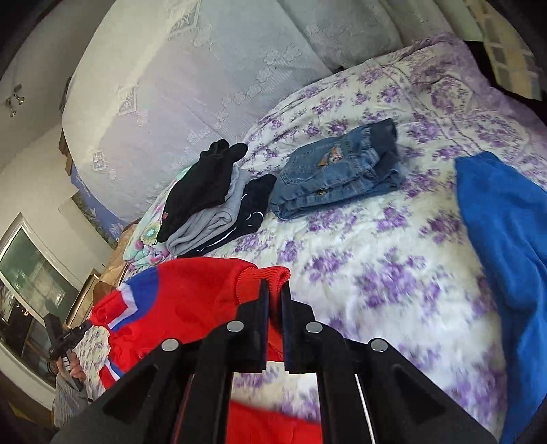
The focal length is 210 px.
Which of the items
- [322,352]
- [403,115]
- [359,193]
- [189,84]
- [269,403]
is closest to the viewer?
[322,352]

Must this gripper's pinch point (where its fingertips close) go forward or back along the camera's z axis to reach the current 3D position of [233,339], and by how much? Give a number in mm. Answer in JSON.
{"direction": "back", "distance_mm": 61}

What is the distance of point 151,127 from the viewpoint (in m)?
0.717

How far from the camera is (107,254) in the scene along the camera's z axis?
62.27 inches

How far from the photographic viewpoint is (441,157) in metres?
0.251

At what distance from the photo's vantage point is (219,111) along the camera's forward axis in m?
0.641

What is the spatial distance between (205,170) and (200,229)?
0.459ft

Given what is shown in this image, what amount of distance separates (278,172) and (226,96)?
351mm

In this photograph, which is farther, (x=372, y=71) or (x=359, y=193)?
(x=372, y=71)

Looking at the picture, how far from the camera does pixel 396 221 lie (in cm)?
24.3

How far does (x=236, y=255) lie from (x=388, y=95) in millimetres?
473

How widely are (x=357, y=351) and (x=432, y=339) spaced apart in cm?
12.8

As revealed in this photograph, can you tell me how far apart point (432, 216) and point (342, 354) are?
0.234 metres

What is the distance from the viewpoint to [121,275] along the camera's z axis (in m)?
0.824

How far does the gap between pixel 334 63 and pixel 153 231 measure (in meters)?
0.753

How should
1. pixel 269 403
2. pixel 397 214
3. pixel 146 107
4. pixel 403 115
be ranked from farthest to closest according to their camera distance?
1. pixel 146 107
2. pixel 403 115
3. pixel 397 214
4. pixel 269 403

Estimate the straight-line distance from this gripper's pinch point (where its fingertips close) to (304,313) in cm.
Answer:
4.3

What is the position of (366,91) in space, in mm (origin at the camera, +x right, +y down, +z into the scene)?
(218, -339, 384)

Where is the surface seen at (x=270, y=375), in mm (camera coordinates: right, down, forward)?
(-5, 157, 195)

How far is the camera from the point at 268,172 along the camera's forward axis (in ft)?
1.825

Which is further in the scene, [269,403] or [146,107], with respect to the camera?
[146,107]

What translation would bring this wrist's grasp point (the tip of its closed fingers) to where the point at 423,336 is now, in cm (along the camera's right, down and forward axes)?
(12.9, 5.4, 0.4)

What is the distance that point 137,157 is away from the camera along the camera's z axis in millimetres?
836

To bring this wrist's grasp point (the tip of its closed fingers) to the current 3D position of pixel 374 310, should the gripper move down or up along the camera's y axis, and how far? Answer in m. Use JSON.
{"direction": "down", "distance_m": 0.041}

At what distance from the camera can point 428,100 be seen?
30.6 cm

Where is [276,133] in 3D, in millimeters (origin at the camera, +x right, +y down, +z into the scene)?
(4, -281, 545)

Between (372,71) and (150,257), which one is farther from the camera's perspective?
(150,257)
